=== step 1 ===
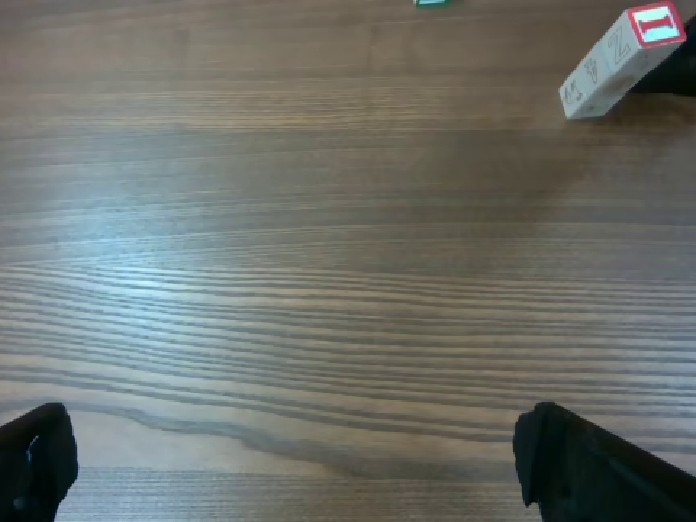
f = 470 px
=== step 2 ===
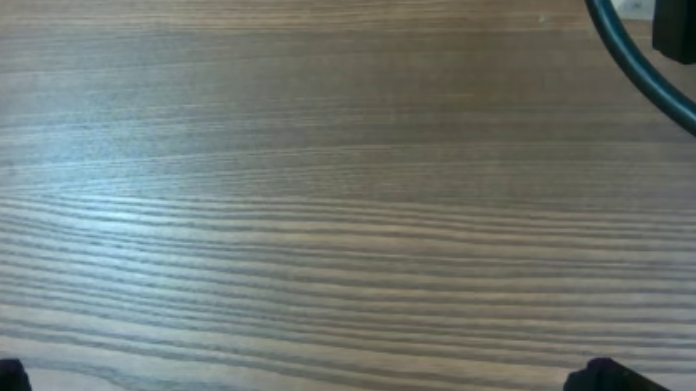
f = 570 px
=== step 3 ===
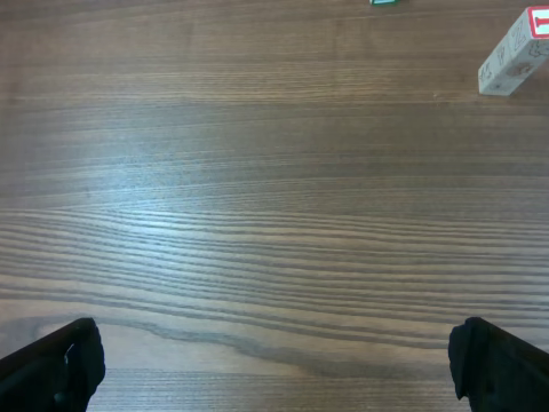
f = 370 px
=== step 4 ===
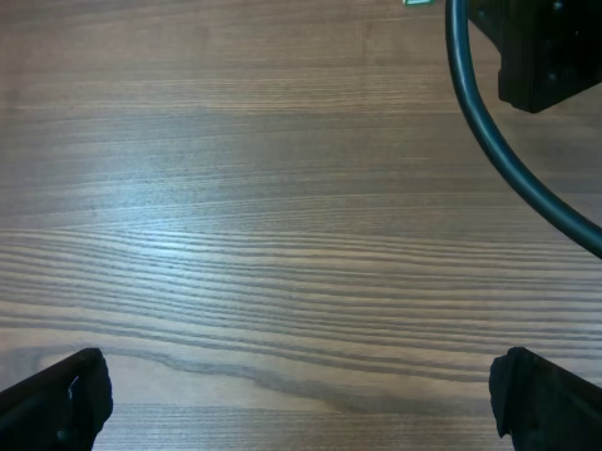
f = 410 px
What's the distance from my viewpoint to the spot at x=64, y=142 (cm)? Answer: approximately 41.2 centimeters
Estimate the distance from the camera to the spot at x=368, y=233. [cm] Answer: approximately 36.4 centimeters
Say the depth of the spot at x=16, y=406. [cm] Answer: approximately 6.8 centimeters
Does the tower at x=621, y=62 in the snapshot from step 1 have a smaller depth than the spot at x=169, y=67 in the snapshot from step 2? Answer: yes
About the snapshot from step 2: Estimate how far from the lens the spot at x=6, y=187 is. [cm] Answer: approximately 37.2 centimeters
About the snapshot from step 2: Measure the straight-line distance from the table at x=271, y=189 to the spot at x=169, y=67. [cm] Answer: approximately 11.5 centimeters
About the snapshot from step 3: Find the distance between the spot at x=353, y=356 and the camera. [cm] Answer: approximately 33.5 centimeters
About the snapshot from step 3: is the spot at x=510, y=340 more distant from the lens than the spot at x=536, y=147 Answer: no
